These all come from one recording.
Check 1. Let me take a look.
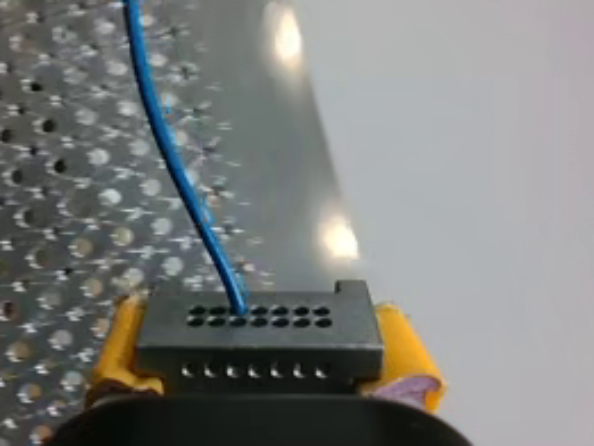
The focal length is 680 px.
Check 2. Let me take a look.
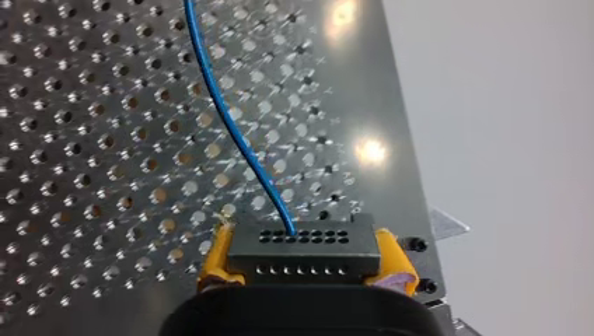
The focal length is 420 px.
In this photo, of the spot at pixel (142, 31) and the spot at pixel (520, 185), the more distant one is the spot at pixel (520, 185).
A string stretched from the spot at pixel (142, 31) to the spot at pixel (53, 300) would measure 172 mm.
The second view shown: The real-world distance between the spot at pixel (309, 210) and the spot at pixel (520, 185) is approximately 154 mm.
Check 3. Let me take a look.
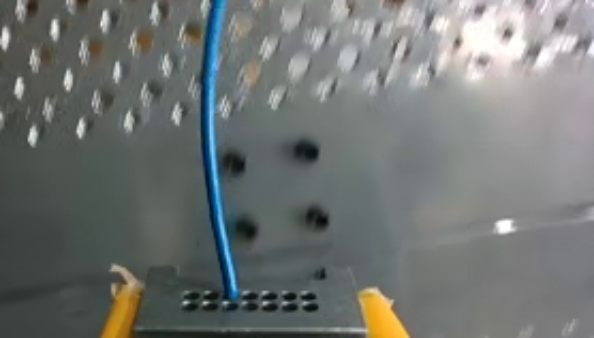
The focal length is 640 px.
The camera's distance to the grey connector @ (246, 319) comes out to 103 mm.
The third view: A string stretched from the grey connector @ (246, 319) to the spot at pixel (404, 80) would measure 177 mm.
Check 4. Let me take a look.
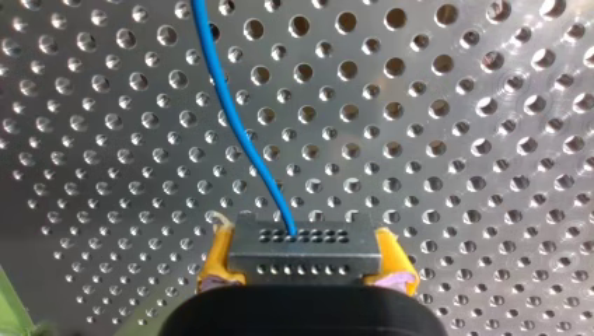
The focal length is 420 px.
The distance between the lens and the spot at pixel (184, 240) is 252 mm.
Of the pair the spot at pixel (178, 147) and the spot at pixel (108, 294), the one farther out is the spot at pixel (108, 294).
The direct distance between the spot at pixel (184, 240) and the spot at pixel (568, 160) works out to 206 mm.
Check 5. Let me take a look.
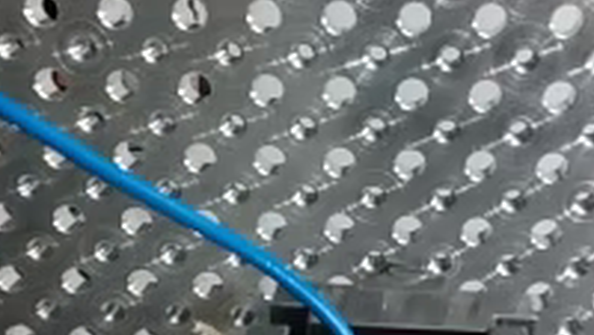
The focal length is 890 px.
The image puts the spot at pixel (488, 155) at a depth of 240 mm.
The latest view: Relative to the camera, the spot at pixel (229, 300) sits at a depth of 259 mm.
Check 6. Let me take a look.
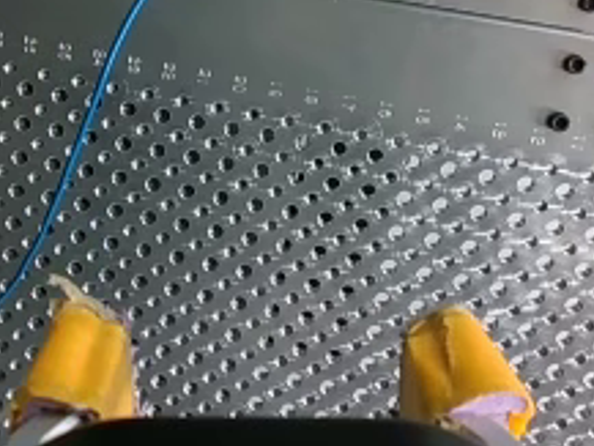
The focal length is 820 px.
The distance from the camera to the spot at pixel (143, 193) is 456 mm.
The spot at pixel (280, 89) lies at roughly 438 mm from the camera.
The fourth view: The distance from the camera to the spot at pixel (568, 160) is 195 mm.
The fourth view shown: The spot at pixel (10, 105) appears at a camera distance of 217 mm.
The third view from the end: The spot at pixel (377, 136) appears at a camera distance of 203 mm.
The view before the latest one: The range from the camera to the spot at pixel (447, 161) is 240 mm.
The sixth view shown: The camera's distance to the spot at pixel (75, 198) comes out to 460 mm.
